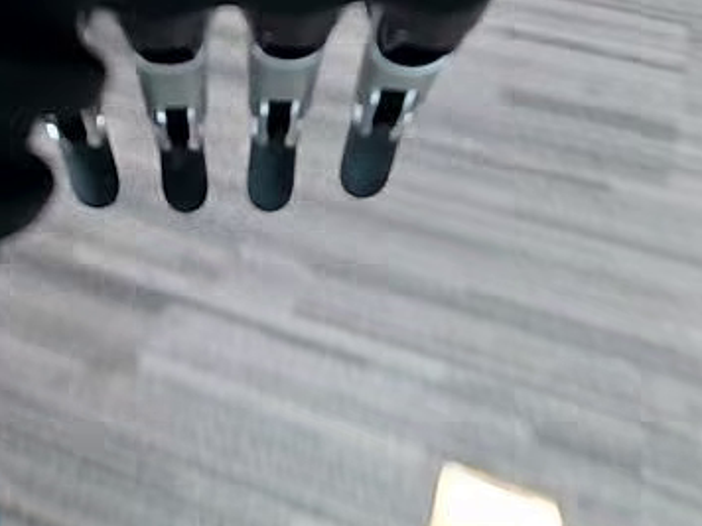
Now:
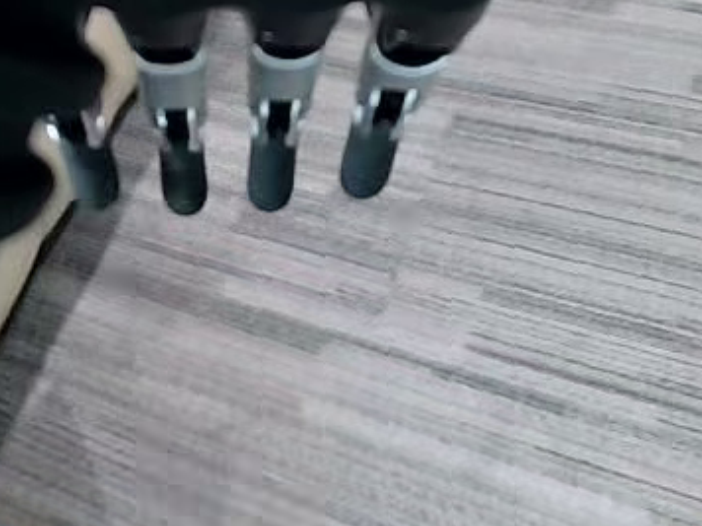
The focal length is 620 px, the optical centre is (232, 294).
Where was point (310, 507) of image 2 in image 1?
[136, 447]
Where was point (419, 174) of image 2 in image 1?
hidden
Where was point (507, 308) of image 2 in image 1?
[329, 278]
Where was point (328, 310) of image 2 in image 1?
[173, 276]
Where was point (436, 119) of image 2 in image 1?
hidden
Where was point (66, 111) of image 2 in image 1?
on the gripper
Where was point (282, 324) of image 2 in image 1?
[131, 287]
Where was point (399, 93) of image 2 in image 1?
on the gripper
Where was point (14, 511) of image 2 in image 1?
out of view
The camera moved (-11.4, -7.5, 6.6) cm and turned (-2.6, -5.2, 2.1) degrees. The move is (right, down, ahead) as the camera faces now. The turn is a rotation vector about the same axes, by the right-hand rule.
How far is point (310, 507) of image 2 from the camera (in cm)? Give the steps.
In image 1: (136, 447)
Lens distortion: small
Corrected for the turn = (136, 447) rotated by (2.6, 5.2, -2.1) degrees = (199, 418)
Parallax in x = 199 - 310 = -111 px
Pixels from centre = 199 - 232 = -33 px
Depth = (focal length × move right - pixels from centre × move ahead) / parallax = (620 × (-11.4) - (-33) × 6.6) / (-111) = (-7068 - (-217.8)) / (-111) = -6850.2 / (-111) = 61.7 cm
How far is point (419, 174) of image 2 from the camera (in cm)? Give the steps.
In image 1: hidden, so can't triangulate
Estimated depth ≈ 77.9 cm
